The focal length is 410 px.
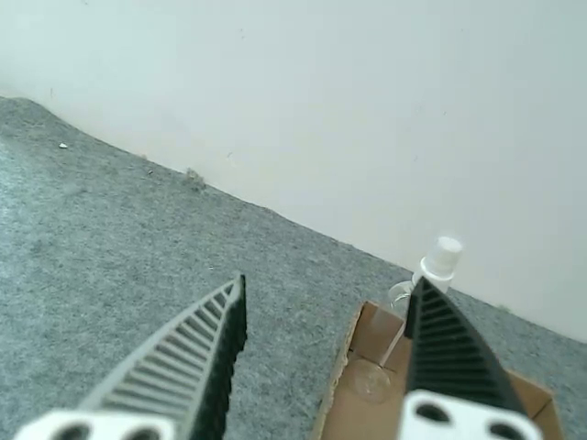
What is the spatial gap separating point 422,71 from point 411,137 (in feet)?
0.22

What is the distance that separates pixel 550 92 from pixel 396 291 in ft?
0.87

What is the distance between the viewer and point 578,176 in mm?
422

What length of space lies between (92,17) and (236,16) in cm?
16.9

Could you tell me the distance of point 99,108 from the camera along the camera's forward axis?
510mm

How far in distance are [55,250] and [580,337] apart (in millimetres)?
580

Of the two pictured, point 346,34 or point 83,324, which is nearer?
point 83,324

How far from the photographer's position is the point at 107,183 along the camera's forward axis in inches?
17.80

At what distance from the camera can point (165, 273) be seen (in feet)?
1.20

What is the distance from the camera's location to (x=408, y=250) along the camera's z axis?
50.1cm

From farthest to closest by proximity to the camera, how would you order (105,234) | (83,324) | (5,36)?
1. (5,36)
2. (105,234)
3. (83,324)

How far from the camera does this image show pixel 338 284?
435 mm

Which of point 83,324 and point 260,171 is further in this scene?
point 260,171

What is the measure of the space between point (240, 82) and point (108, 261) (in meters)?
0.24

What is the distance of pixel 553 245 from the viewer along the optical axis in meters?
0.46

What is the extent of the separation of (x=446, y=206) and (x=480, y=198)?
0.04 meters

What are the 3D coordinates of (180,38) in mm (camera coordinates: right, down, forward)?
(-122, -200, 450)

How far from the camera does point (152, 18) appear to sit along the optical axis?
1.467ft

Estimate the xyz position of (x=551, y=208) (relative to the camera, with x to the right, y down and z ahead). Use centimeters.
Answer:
(27.5, -1.5, 44.2)

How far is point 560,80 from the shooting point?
1.273 ft

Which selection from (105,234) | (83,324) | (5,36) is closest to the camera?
(83,324)

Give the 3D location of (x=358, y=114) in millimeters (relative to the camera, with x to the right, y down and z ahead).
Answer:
(70, -116, 442)

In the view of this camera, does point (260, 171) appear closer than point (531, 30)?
No
